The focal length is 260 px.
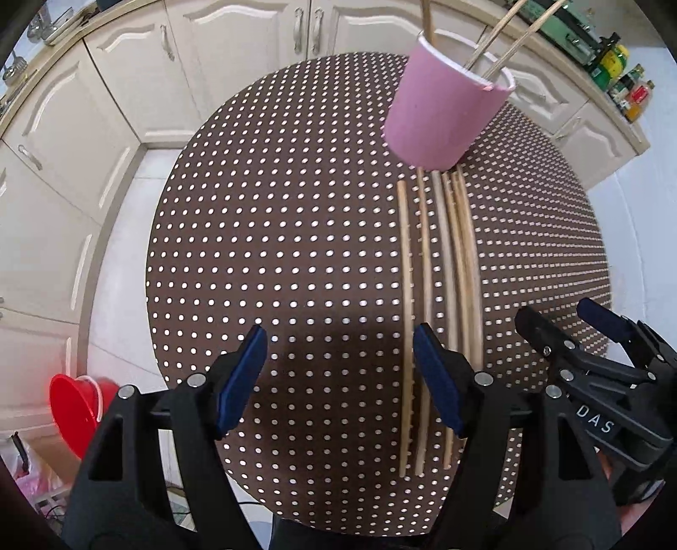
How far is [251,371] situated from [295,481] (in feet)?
0.379

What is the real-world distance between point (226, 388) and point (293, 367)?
92 mm

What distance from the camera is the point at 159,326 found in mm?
154

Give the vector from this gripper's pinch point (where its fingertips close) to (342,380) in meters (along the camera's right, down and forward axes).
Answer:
(0.002, 0.045, 0.031)

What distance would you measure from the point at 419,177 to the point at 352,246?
0.090 m

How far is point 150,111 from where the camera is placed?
0.687 meters

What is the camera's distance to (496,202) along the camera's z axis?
0.728ft

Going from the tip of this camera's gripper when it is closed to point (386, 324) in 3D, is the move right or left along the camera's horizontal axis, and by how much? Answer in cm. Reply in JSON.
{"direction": "right", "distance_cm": 3.3}

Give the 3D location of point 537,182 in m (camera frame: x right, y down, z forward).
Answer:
(0.245, -0.098, 0.246)

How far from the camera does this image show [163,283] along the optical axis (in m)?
0.163

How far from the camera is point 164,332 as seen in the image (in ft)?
0.505

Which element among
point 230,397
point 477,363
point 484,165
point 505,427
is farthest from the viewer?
point 484,165

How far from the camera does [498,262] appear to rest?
0.665ft

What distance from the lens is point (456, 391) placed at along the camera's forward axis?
0.071 meters

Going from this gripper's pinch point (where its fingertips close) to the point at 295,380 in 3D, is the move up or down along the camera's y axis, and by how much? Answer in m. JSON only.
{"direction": "down", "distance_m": 0.044}

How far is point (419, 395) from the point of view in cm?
16.3

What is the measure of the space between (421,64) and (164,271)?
0.237m

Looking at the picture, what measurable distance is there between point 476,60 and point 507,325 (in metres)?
0.228

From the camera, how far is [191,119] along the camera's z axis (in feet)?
2.522

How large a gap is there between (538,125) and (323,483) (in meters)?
0.967

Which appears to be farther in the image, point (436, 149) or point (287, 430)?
point (436, 149)

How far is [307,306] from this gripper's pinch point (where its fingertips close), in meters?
0.048

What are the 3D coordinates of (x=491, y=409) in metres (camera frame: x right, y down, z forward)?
(0.045, 0.044, 0.058)

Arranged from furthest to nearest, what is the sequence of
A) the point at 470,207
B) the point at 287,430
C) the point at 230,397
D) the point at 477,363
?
the point at 470,207 > the point at 477,363 > the point at 287,430 > the point at 230,397

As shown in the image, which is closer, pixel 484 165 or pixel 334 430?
pixel 334 430

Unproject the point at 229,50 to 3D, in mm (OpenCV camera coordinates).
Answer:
(-304, -582, 495)

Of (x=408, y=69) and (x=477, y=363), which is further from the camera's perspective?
(x=477, y=363)
